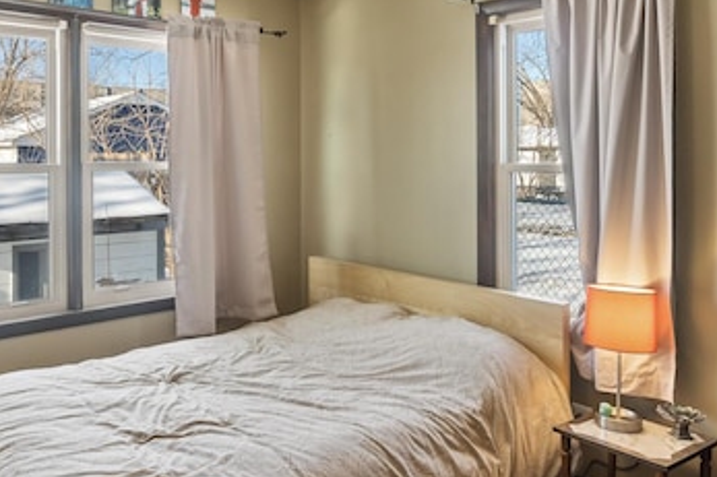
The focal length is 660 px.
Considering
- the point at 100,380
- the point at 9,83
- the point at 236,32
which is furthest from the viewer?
the point at 236,32

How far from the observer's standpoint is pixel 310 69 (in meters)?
4.27

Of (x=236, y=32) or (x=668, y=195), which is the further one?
(x=236, y=32)

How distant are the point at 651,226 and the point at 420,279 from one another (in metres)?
1.22

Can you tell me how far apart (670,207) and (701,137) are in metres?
0.31

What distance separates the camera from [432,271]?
3.72m

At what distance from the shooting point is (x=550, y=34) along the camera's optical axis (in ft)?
9.80

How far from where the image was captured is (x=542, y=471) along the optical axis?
281 cm

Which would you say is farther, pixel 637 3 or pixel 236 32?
pixel 236 32

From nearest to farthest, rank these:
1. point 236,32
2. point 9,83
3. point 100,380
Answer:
1. point 100,380
2. point 9,83
3. point 236,32

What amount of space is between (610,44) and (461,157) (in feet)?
3.17

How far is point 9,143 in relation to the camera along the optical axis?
3.19 metres

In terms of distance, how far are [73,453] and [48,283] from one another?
5.33 feet

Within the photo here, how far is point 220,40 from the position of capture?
3705mm

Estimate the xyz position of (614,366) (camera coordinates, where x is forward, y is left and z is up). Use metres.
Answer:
(2.85, -1.02, -0.50)

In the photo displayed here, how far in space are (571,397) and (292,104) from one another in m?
2.39

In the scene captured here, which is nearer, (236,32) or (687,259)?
(687,259)

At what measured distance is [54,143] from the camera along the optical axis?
3.34m

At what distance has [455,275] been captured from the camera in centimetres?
362

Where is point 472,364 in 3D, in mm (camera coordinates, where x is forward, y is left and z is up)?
(2815, -449, -497)

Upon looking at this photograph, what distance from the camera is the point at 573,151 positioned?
299 cm

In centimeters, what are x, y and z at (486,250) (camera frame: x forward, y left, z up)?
(348, -64, -5)

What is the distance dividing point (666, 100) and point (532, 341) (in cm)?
116
